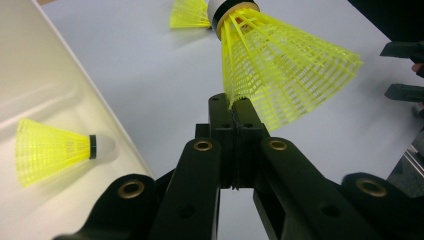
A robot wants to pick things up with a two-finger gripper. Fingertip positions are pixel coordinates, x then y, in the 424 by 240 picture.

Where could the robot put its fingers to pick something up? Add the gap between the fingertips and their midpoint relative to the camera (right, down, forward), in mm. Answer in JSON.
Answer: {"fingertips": [[29, 199], [86, 126]], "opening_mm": 86, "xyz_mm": [-159, 42, 226]}

